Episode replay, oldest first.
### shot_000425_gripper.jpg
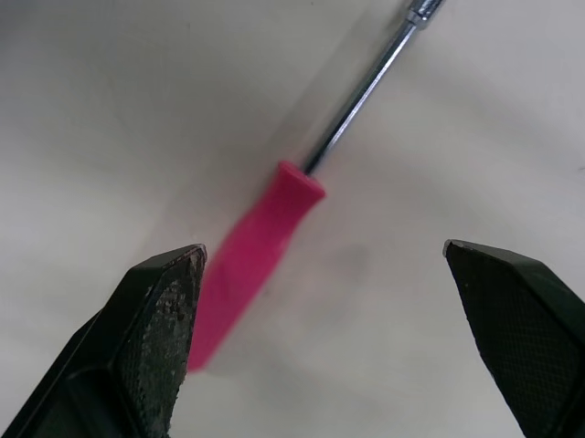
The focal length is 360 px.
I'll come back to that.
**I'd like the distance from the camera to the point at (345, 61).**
The camera is 11.4 cm from the point at (345, 61).

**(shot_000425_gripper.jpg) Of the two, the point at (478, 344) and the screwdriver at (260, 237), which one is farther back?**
I think the screwdriver at (260, 237).

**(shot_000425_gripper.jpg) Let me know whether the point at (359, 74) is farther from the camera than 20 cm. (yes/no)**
No.

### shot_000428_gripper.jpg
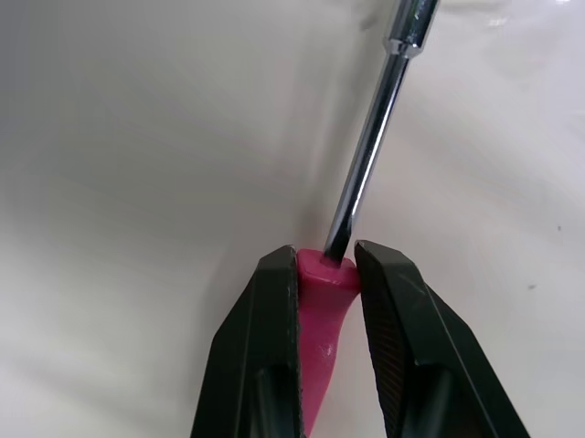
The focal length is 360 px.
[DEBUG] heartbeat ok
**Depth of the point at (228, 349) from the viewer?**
Roughly 6.4 cm from the viewpoint.

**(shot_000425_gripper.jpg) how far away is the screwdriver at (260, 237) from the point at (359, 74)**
Around 6.4 cm.

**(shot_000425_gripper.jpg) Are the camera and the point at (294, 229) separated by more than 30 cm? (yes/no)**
No.

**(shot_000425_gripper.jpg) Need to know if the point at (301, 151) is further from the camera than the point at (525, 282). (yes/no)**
Yes.

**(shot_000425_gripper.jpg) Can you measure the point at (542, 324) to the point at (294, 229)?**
About 8.3 cm.

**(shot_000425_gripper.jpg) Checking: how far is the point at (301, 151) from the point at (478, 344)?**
It's about 7.8 cm.

